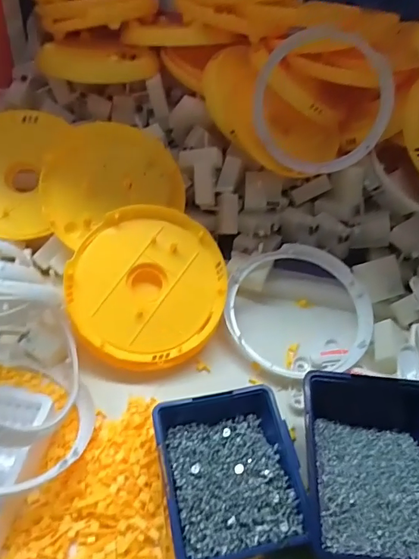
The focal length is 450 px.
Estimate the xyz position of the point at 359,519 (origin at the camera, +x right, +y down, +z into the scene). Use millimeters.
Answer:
(129, 207, 385)

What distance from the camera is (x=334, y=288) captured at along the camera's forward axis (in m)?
0.597

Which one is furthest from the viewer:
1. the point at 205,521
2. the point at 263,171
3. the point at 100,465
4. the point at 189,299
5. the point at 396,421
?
the point at 263,171

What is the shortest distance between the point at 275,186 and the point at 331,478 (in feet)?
1.306

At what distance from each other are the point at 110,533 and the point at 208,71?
59.9 centimetres

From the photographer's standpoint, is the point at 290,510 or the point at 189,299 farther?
the point at 189,299

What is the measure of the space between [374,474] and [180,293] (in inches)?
11.05

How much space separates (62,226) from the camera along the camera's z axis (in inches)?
22.54

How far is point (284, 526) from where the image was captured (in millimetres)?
383

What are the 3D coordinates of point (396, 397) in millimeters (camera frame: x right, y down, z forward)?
(203, 128, 484)

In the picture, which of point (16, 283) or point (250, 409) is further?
point (250, 409)

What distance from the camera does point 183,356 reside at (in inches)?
20.28

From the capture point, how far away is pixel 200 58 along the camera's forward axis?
2.272 feet

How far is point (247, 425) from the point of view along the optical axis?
17.85 inches

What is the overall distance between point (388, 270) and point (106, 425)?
410 millimetres

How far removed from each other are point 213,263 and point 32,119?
341mm

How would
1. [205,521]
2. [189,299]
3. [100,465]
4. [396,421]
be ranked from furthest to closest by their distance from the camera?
[189,299] > [396,421] > [100,465] > [205,521]

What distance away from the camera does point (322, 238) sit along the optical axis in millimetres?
650

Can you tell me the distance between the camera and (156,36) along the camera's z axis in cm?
68.2

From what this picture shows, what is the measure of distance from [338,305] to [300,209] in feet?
0.558

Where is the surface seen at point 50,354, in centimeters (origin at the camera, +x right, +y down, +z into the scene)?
(-18.7, 8.9, 52.4)

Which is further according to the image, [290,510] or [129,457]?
[129,457]

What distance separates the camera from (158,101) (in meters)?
0.675
